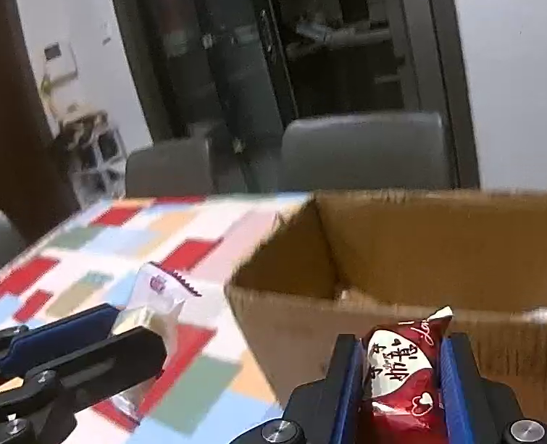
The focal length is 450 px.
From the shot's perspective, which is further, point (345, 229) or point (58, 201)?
point (58, 201)

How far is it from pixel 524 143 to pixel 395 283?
1112mm

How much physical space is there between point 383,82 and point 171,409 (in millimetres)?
3397

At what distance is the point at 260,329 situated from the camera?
0.312 m

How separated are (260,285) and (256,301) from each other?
5.6 cm

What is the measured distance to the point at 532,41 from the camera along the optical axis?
42.19 inches

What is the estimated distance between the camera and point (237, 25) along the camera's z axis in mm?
1761

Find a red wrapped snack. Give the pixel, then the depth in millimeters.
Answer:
(401, 379), 111 millimeters

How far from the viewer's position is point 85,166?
233.4 centimetres

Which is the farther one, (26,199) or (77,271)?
(26,199)

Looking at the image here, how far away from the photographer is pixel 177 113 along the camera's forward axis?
2.218 metres

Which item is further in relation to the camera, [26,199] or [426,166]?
[26,199]

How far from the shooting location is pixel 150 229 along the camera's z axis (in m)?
0.942

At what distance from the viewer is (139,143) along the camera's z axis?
7.609ft

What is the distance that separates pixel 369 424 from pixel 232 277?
0.748ft

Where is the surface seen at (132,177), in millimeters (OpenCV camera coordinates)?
(-407, -121, 1225)

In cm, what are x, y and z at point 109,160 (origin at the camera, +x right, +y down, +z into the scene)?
(-91.8, -32.5, 232.6)

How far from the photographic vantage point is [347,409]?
9.0 centimetres
